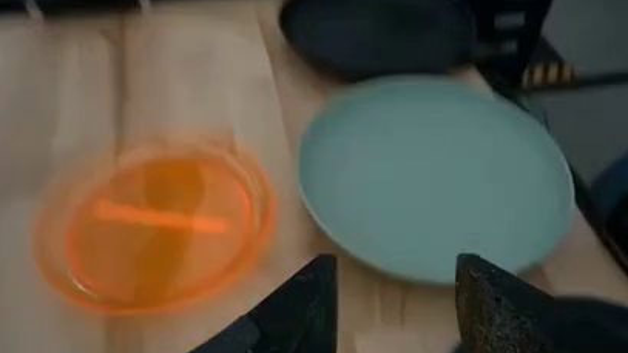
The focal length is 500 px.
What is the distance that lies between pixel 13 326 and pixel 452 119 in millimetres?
350

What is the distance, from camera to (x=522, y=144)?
398mm

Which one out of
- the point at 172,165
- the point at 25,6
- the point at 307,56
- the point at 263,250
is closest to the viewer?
the point at 263,250

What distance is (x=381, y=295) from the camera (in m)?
0.330

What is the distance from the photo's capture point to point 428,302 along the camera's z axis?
0.326m

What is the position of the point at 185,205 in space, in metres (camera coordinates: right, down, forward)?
(-0.093, 0.022, 0.378)

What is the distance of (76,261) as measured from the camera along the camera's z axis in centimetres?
34.3

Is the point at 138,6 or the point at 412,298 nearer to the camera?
the point at 412,298

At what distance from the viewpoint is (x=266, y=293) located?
332 millimetres

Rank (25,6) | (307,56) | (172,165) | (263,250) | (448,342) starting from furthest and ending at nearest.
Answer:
1. (25,6)
2. (307,56)
3. (172,165)
4. (263,250)
5. (448,342)

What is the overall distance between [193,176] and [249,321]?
0.334 meters

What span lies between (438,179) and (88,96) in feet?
1.050

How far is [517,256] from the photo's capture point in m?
0.322

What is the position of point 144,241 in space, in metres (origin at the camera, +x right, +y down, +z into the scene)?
(-0.116, 0.045, 0.356)

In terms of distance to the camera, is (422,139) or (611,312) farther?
(422,139)

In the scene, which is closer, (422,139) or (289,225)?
(289,225)

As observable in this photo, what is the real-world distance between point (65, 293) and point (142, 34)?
1.035 ft

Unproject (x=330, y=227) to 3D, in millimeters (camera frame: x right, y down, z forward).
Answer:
(12, 35, 338)

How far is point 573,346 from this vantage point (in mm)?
63

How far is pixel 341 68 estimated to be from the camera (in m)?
0.476

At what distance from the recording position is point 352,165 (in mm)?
398

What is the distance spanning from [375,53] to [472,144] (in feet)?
0.530

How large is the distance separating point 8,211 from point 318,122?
0.771 ft
